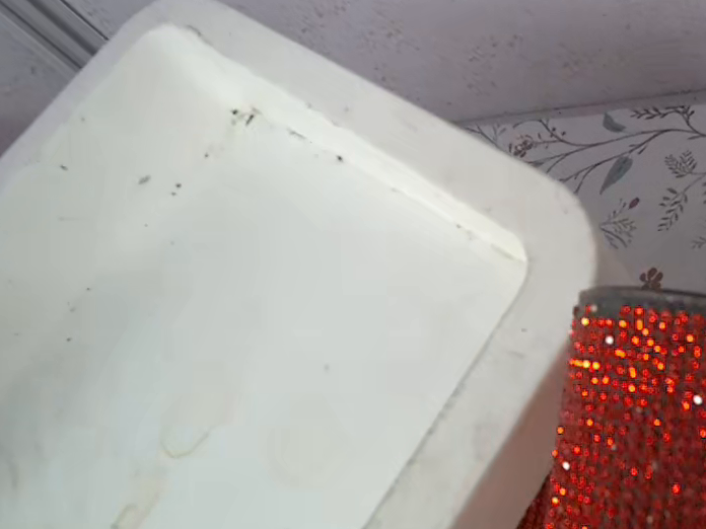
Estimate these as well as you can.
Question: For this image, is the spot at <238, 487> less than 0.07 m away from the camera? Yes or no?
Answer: No.

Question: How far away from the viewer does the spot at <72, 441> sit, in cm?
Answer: 23.3 cm.

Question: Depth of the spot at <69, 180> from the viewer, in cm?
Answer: 26.7 cm.

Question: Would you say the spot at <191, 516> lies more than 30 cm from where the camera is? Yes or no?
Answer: No.

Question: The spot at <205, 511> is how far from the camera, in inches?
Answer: 7.1 in.

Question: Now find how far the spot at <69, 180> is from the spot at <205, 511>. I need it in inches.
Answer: 5.1 in.

